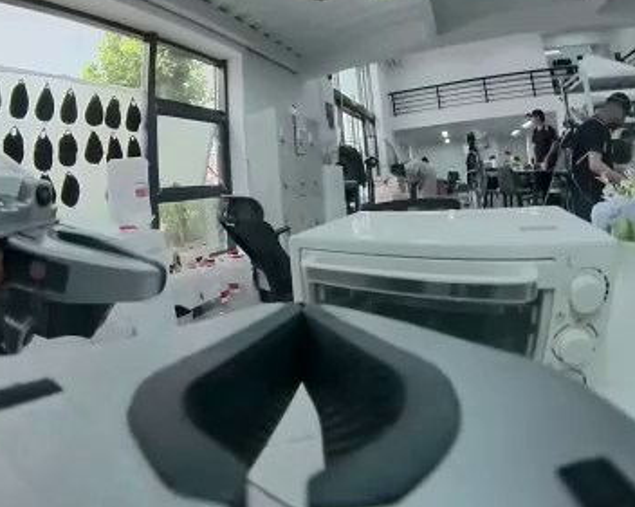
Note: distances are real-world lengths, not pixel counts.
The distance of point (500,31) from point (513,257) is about 12 ft.
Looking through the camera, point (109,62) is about 5 ft away.
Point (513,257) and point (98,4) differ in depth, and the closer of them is point (513,257).
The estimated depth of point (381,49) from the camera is 9 ft.
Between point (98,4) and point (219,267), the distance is 8 ft.
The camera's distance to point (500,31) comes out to 7 ft.
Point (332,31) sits 8 ft from the camera.
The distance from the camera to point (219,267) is 8 ft.
